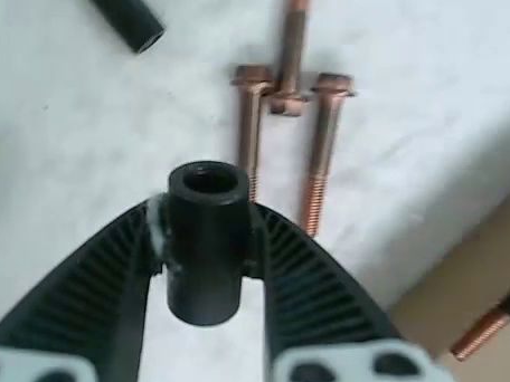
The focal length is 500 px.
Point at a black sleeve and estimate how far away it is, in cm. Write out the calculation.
Location: (209, 257)
Opposite edges: (191, 163), (221, 324)
Span in pixels = √((221 − 191)² + (324 − 163)²) = 164 px
Real span ≈ 4.0 cm
Depth = focal length × real span ÷ span in pixels = 500 × 4.0 ÷ 164 = 12.2 cm
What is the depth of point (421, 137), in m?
0.224
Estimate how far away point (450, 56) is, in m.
0.220
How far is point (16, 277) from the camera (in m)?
0.219
